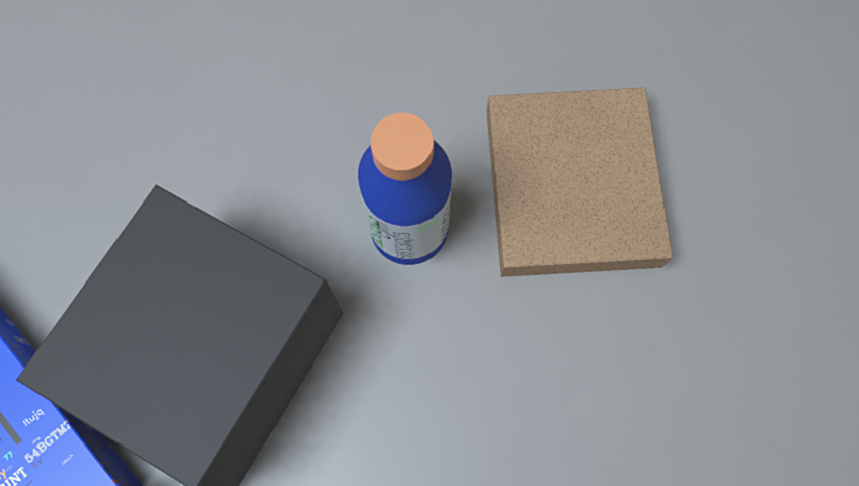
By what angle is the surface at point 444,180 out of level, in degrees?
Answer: 66
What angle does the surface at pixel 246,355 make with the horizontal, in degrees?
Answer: 0
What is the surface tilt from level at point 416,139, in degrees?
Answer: 0
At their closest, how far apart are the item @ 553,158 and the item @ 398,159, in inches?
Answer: 1.2
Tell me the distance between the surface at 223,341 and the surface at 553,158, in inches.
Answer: 9.1
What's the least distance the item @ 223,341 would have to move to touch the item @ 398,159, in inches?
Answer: 1.7
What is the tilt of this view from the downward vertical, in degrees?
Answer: 17
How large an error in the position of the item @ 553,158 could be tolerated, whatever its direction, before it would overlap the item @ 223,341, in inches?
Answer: 4.0
